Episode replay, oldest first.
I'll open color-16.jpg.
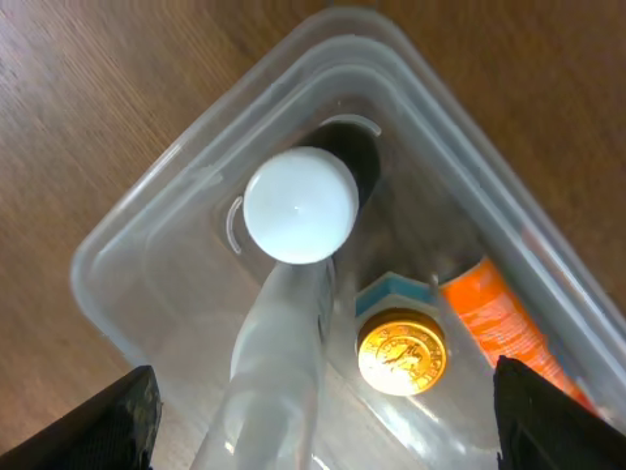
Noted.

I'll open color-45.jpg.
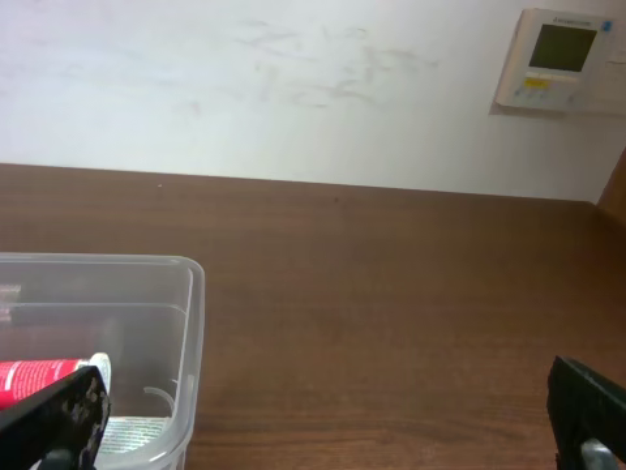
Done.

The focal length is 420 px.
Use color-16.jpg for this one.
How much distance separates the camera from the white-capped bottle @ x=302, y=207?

5.4 in

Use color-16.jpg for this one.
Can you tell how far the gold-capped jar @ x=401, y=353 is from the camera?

7.3 in

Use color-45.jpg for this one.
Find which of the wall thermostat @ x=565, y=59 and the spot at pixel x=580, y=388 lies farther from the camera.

the wall thermostat @ x=565, y=59

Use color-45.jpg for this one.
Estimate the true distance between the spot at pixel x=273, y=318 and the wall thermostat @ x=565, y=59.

20.6 in

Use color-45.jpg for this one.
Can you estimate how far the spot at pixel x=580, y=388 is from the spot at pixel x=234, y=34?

21.4 in

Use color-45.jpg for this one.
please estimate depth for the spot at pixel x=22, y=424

2.6 in

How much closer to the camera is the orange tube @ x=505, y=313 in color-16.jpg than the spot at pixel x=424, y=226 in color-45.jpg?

13.6 in

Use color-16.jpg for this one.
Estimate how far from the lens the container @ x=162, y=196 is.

9.2 in

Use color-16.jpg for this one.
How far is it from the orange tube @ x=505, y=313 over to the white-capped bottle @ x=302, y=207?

5.1 in

